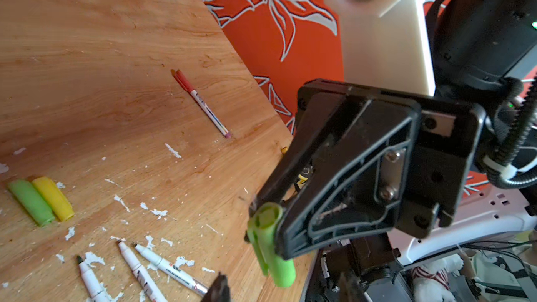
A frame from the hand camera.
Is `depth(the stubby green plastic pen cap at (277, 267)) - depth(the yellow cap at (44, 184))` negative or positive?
Negative.

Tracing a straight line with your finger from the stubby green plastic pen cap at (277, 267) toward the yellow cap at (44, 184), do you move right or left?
Left.

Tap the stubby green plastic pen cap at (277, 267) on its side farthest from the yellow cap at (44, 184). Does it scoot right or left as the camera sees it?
Left.

